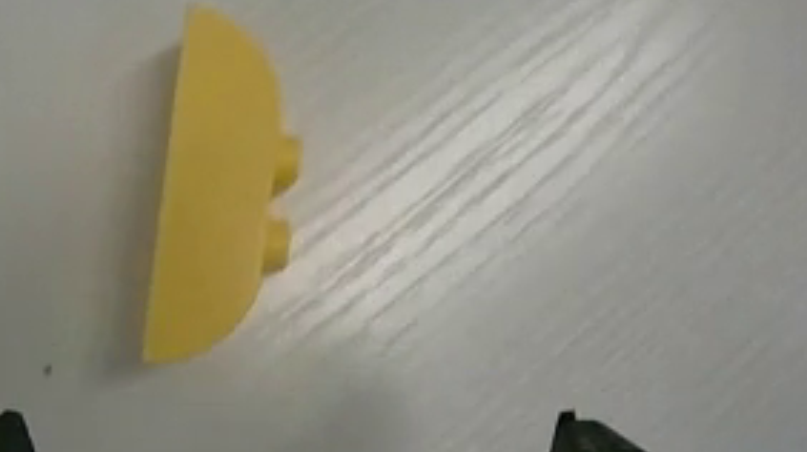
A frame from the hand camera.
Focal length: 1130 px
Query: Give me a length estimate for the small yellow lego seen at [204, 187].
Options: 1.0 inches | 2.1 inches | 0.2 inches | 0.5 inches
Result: 2.1 inches
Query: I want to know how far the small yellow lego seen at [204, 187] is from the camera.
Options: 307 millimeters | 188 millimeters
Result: 188 millimeters
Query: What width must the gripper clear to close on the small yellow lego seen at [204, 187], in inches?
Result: 0.8 inches
